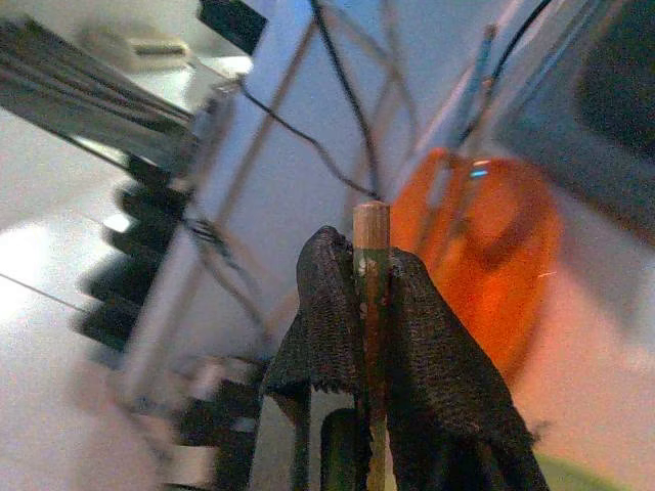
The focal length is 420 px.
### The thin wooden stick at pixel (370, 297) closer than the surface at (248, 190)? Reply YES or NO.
YES

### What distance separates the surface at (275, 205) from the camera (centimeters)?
47.8 centimeters

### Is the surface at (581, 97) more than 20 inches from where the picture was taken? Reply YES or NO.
NO

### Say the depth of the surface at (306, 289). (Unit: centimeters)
8.0 centimeters

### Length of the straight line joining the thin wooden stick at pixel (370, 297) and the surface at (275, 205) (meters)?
0.407 meters

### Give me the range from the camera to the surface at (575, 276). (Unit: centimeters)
20.5 centimeters

